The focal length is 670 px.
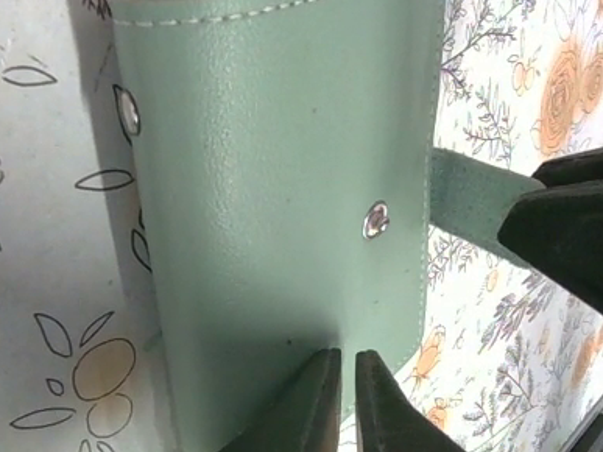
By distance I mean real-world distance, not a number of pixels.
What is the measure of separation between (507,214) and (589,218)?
2.0 cm

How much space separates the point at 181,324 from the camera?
11.5cm

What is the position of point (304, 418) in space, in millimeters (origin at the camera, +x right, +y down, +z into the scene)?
(1, 30, 102)

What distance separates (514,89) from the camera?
0.226m

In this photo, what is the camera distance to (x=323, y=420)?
0.108 m

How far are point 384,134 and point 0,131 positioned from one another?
0.067 metres

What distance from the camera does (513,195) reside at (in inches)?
5.75

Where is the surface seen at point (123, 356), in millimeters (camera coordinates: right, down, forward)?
(-32, 24, 122)

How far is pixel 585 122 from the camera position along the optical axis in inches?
11.64

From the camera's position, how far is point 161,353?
129mm

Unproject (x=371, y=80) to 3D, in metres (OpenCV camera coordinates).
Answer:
(0.013, -0.026, 0.121)

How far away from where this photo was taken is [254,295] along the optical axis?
0.118 metres

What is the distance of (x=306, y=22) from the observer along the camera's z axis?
0.348 ft

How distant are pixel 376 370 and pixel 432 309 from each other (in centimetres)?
9.9

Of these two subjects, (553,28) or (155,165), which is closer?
(155,165)

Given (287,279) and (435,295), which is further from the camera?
(435,295)

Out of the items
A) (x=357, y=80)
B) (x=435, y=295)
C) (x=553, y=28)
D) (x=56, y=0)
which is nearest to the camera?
(x=56, y=0)

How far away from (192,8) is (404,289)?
0.289 ft

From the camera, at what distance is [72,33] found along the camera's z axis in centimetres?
10.1

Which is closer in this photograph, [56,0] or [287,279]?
[56,0]

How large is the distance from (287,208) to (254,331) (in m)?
0.023

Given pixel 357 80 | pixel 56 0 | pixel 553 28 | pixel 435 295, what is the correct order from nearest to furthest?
pixel 56 0 < pixel 357 80 < pixel 435 295 < pixel 553 28

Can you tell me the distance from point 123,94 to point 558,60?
0.199 metres
